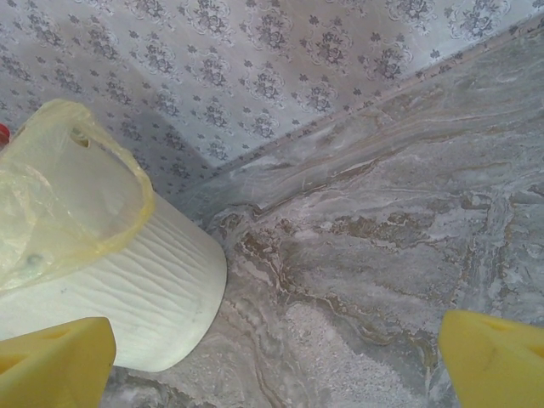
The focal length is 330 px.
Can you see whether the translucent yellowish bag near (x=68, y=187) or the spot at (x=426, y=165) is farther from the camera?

the spot at (x=426, y=165)

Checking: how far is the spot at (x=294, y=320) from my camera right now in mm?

373 millimeters

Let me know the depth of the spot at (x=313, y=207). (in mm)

455 millimeters

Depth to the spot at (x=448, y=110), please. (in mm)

403 millimeters

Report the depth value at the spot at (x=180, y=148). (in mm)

666 millimeters

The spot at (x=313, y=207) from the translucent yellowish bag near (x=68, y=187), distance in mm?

288 millimeters

